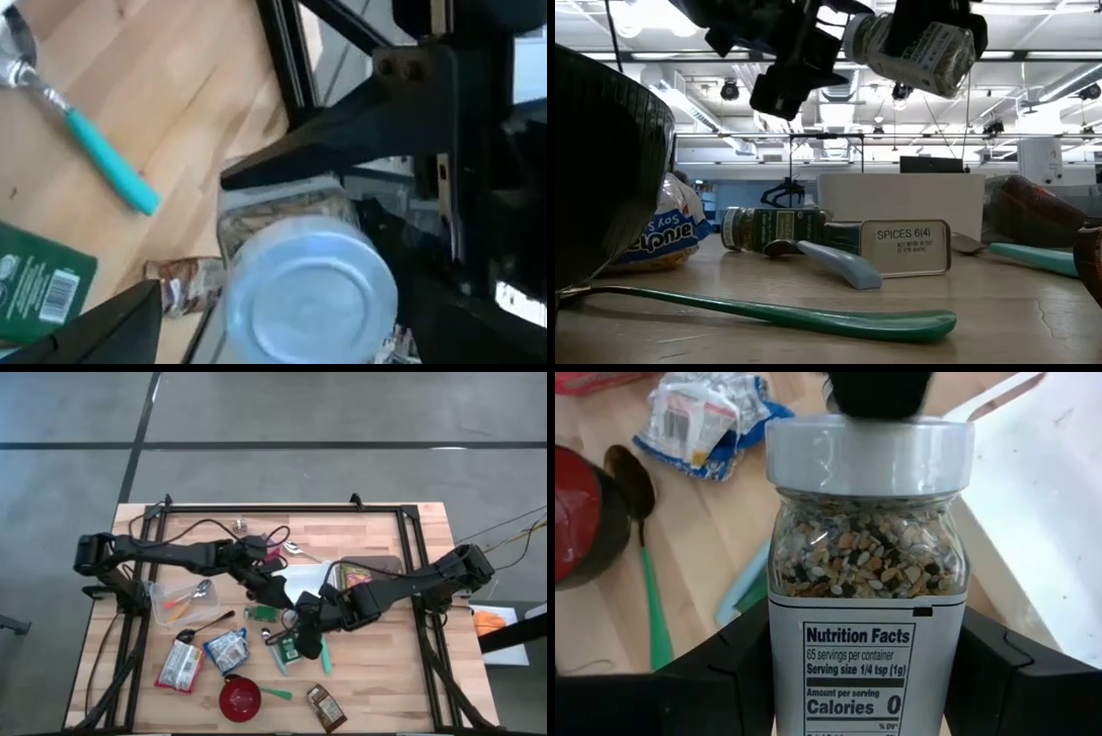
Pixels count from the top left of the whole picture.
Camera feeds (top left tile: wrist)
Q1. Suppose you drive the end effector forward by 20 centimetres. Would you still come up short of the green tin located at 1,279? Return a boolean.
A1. false

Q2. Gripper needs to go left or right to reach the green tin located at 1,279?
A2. Left.

